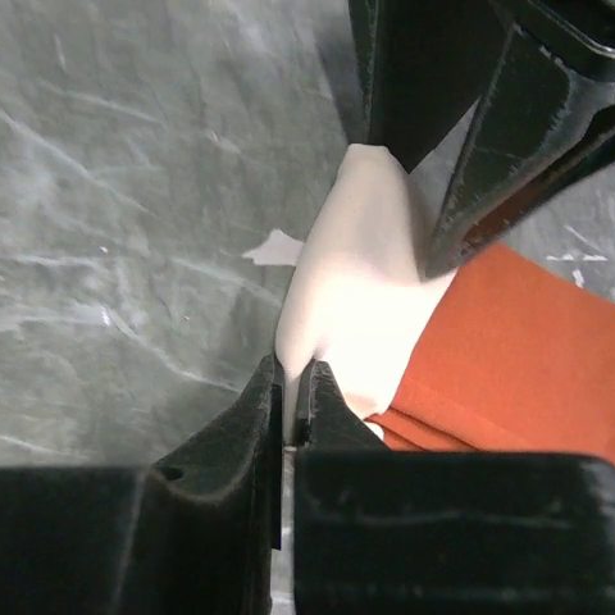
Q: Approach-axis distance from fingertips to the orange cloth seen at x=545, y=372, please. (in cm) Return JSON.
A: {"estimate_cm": 3.6}
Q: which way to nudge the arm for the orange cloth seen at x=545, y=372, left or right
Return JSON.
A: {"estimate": "right"}
